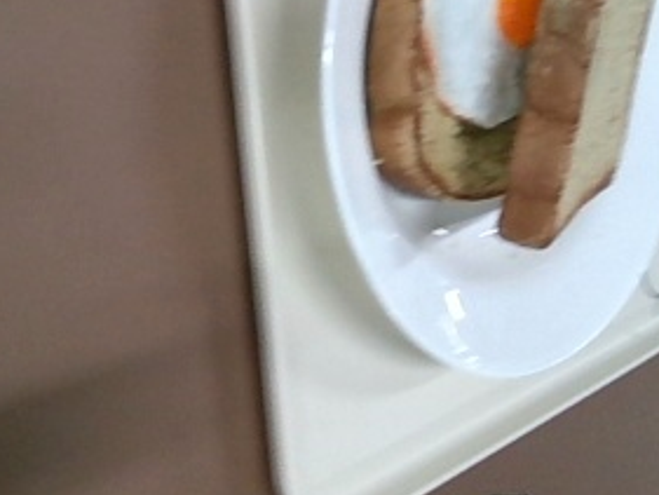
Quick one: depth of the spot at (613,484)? About 47.7 centimetres.
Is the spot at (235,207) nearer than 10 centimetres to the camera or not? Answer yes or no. No.
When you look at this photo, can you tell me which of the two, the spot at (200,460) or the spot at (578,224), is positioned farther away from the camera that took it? The spot at (578,224), by depth.
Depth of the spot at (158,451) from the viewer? About 27.9 centimetres.
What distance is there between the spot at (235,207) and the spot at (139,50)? approx 6.0 centimetres
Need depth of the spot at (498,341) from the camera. Somewhere near 35.0 centimetres.
